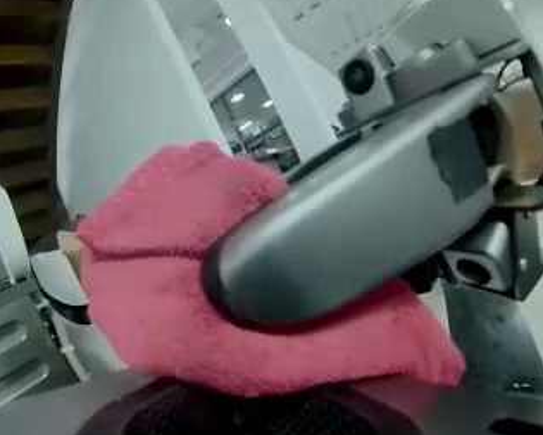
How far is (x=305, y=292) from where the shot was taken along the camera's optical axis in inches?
2.85

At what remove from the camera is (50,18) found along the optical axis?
930 millimetres

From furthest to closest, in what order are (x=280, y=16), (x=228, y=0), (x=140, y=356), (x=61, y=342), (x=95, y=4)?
1. (x=280, y=16)
2. (x=228, y=0)
3. (x=95, y=4)
4. (x=61, y=342)
5. (x=140, y=356)

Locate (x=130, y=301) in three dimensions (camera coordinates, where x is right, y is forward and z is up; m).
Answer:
(-0.044, 0.072, -0.027)

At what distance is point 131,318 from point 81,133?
6.410 ft

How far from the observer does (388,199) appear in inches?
2.81

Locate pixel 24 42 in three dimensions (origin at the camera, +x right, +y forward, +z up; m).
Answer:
(-1.385, 0.935, 1.048)

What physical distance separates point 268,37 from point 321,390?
6.468 ft

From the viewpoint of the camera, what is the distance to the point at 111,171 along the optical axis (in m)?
1.404

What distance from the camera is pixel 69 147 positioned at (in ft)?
5.179

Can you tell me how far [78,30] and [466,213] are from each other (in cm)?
209.0

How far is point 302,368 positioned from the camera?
0.074m

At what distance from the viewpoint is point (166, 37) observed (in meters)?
0.985

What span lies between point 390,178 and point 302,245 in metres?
0.031

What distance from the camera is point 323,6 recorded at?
2.666 metres

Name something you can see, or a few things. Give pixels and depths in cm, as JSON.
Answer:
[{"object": "pink cloth", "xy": [161, 263], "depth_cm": 7.5}]

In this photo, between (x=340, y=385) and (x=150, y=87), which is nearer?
(x=340, y=385)
